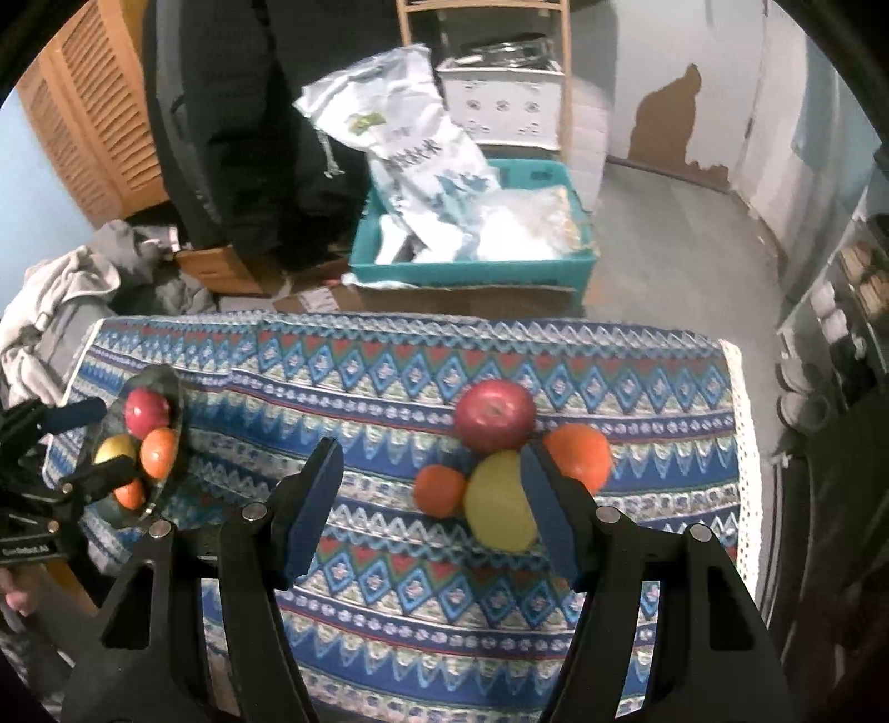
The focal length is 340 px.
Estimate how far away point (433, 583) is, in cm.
25.1
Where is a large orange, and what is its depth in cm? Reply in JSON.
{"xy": [578, 450], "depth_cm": 24.3}
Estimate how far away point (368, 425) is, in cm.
33.4
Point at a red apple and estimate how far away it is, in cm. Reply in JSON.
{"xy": [495, 415], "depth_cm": 26.6}
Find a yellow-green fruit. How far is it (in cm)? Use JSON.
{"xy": [495, 505], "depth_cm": 22.7}
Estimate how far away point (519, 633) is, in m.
0.212
